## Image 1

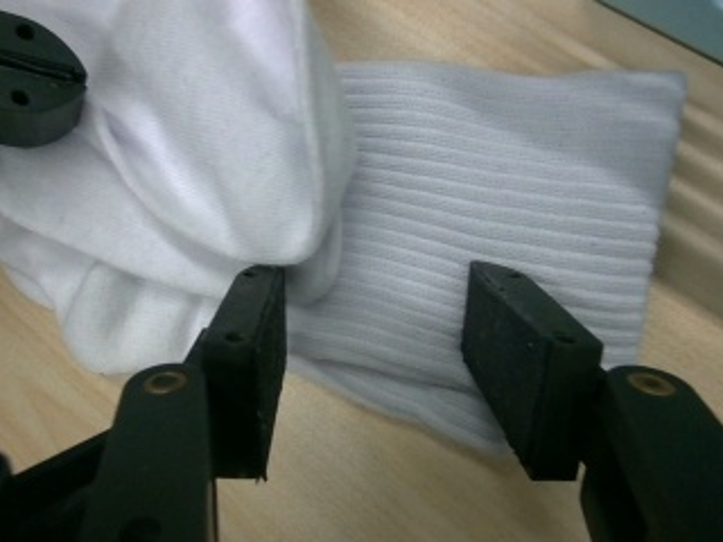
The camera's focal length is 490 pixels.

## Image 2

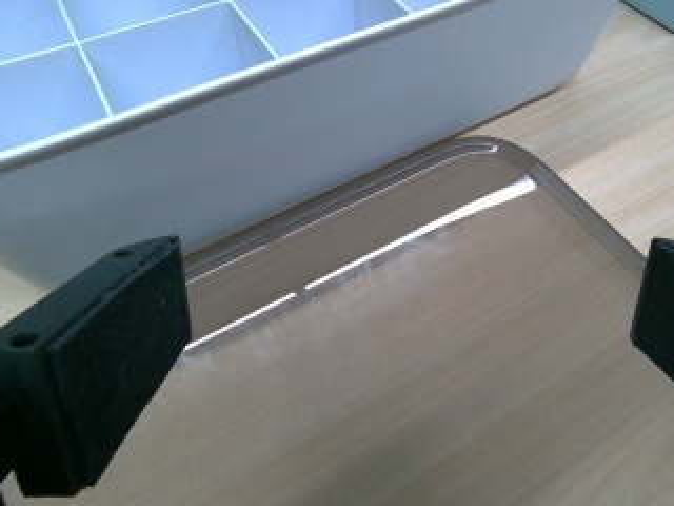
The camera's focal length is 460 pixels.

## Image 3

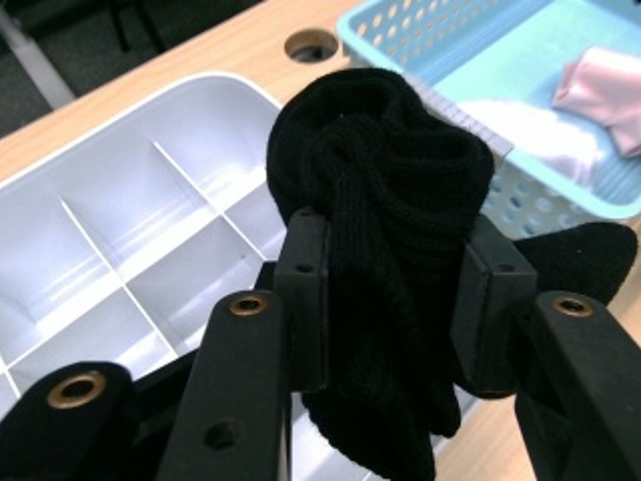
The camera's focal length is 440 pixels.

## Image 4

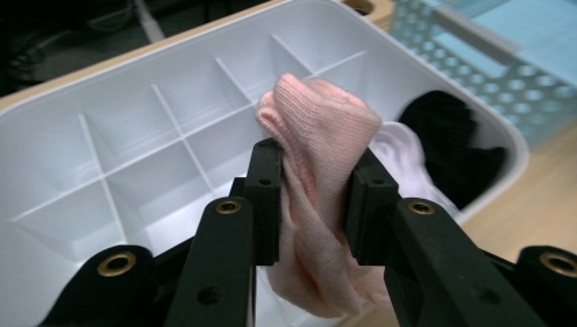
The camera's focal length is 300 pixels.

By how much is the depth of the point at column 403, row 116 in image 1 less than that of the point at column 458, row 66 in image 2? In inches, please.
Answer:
3.1 inches
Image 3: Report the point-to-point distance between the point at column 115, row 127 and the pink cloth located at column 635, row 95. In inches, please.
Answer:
13.5 inches
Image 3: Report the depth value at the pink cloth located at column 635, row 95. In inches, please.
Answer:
11.3 inches
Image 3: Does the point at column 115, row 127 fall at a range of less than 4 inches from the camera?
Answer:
No
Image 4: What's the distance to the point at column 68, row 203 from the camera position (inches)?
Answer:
8.1 inches
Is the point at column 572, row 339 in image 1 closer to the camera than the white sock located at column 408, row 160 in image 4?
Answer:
Yes
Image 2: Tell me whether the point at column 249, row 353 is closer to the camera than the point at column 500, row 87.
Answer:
Yes
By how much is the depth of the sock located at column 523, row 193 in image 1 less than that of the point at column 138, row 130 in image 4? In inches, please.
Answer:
7.3 inches
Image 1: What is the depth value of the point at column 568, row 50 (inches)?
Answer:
4.6 inches
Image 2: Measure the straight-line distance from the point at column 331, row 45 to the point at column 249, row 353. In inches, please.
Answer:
4.3 inches
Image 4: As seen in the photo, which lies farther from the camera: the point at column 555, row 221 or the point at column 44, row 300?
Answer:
The point at column 555, row 221
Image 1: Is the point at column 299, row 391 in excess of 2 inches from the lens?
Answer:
Yes
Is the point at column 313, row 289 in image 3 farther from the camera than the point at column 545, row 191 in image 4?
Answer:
No
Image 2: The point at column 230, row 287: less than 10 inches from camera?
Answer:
Yes
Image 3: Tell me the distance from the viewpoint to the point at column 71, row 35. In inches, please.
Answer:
52.8 inches
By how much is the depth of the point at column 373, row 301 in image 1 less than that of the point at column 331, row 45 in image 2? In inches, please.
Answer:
1.6 inches
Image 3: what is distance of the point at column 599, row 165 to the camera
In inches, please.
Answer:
11.8 inches
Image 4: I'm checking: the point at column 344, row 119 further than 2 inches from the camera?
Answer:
Yes
